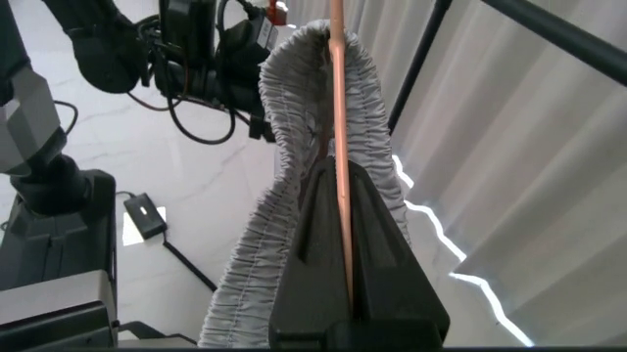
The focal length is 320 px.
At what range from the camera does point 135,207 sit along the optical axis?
129.1cm

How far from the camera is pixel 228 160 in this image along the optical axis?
1.62 metres

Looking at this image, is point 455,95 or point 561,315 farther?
point 455,95

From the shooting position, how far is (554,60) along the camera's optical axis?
0.98 m

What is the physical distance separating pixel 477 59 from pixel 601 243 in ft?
2.48

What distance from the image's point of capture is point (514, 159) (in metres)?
1.15

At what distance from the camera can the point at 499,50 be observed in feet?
3.65

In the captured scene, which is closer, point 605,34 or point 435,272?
point 605,34

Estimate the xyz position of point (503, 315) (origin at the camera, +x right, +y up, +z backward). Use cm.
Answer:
(78.2, -57.2, -126.4)

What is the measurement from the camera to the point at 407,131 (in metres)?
1.74

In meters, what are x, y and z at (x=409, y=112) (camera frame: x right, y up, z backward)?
(0.519, 0.334, -1.668)

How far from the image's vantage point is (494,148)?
1240 millimetres

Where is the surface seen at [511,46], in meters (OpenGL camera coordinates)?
(0.699, 0.451, -1.082)

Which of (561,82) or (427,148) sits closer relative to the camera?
(561,82)

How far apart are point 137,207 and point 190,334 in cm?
56.2

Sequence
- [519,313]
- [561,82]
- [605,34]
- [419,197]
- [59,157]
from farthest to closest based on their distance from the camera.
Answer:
[419,197], [519,313], [561,82], [605,34], [59,157]

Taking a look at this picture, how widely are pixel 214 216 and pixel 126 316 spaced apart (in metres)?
0.49

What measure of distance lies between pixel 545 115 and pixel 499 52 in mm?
278

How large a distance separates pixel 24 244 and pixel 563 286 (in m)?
1.43

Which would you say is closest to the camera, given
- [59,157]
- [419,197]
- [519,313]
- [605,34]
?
[59,157]

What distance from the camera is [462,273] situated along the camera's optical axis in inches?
54.63

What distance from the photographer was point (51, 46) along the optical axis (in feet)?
6.56

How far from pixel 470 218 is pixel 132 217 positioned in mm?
1437
